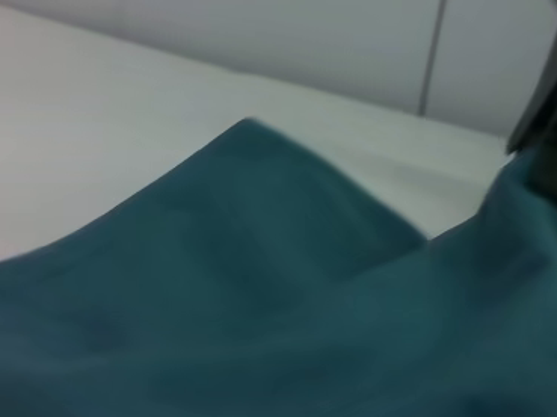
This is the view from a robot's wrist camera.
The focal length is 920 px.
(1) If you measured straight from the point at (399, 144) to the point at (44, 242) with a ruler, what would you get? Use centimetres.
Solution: 40.1 centimetres
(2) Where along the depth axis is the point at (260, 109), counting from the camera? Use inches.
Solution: 32.4 inches
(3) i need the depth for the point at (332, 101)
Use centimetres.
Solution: 91.8 centimetres
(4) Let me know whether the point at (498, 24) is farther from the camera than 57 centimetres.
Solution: yes
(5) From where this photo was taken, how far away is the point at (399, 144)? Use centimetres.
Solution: 77.6 centimetres
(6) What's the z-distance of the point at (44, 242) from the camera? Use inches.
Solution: 17.5 inches
